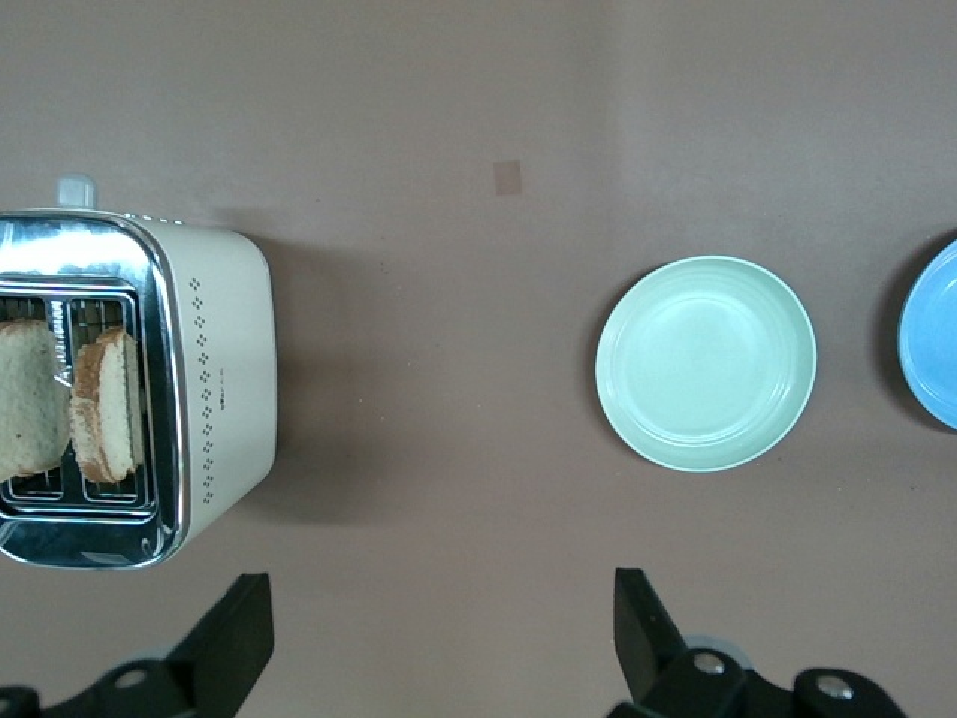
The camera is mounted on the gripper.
Query: Panning which way, left or right, would be a mistake if you want the toaster centred in the shot?
Result: right
Query: When the toaster is dragged toward the photo's centre, which side of it leads, right or left?
Result: right
